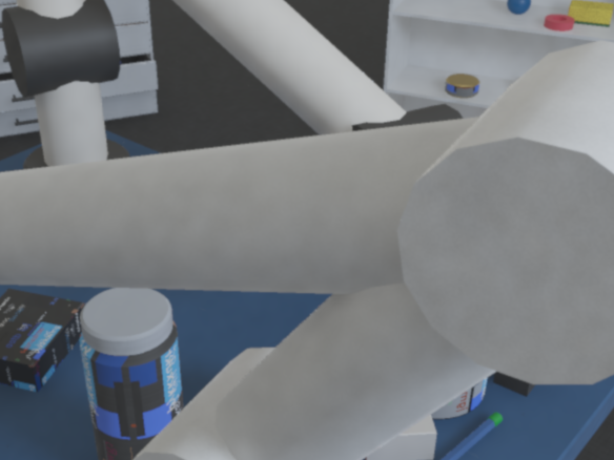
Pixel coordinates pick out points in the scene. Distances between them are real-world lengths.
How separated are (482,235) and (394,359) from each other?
6.6cm

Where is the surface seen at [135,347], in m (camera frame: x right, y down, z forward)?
(-0.104, 0.071, 0.524)

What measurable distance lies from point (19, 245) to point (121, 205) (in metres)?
0.070

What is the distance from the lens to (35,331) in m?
0.705

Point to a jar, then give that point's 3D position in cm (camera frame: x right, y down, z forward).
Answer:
(128, 375), at (-10.9, 8.9, 53.1)

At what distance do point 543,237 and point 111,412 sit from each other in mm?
395

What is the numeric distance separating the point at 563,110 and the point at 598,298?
0.047 meters

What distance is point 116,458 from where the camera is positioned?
0.571 metres

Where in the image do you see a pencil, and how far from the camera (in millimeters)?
[457, 452], 630 millimeters

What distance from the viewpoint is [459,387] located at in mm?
280

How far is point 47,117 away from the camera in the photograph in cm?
89.8

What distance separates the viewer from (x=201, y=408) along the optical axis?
1.208ft

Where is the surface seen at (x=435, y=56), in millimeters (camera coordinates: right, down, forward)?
(345, -467, 2384)

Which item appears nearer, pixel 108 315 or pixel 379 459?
pixel 108 315

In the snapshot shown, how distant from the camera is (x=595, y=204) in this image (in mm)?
206

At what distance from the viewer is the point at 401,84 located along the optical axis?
2.302 m

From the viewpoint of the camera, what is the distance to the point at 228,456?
34.2 cm

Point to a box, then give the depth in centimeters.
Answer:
(19, 339), 69.5 centimeters
